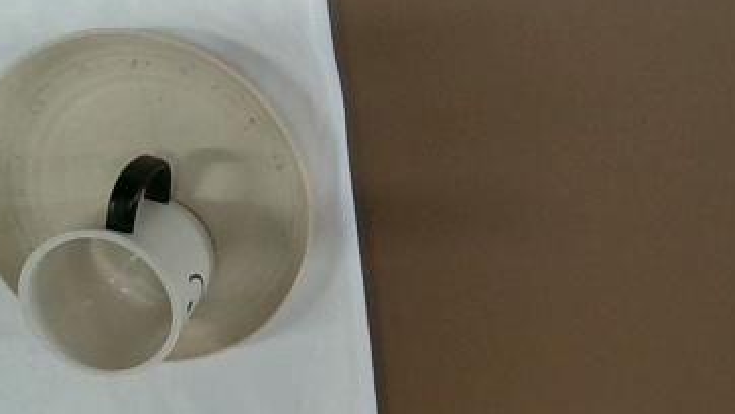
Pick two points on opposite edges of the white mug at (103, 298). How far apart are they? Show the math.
Physical span ~ 11.5 cm
Opposite edges: (50, 347), (194, 218)
Apparent span = sqrt((194 - 50)**2 + (347 - 218)**2) = 193 px
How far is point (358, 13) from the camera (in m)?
0.486
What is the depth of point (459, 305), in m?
0.551
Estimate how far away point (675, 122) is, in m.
0.502
